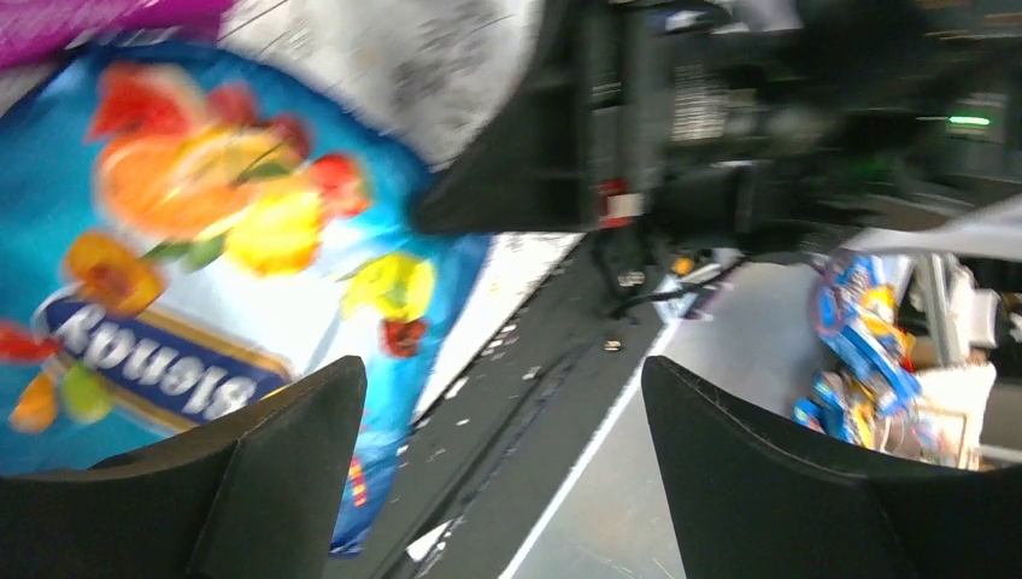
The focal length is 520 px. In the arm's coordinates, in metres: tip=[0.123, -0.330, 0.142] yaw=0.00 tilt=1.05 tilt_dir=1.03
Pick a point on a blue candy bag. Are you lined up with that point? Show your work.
Blue candy bag: pixel (218, 262)
Where the gripper would land if lowered straight down: (363, 333)
Gap right in the image ~ -0.054 m
Gap up in the image ~ 0.030 m
Image right, in the arm's axes = (cos(yaw), sin(yaw)) = (cos(0.00), sin(0.00)) = (1.000, 0.000)
Image up, in the arm's axes = (-sin(yaw), cos(yaw)) = (0.000, 1.000)
Move = gap right * image right + gap up * image up = -0.054 * (1.000, 0.000) + 0.030 * (0.000, 1.000) = (-0.054, 0.030) m
Goal = tip + move = (0.123, -0.330) + (-0.054, 0.030) = (0.069, -0.300) m
Distance to move = sqrt((-0.054)**2 + 0.030**2) = 0.062 m
Lined up (within 0.02 m)? 0.062 >= 0.02, so no
